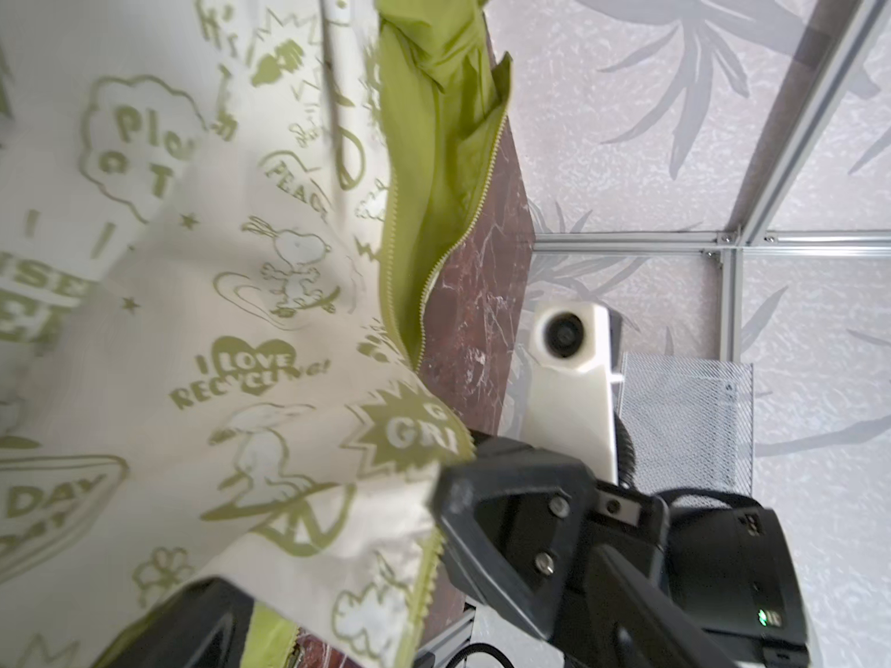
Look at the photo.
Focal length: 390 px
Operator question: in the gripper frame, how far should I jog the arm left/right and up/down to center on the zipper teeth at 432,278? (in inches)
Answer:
Move the gripper 0.6 in to the right and 1.2 in down.
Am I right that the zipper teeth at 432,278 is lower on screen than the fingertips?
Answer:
No.
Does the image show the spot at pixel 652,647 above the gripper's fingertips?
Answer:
No.
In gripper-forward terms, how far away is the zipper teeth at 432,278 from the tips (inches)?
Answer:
Roughly 12.2 in ahead of the tips.
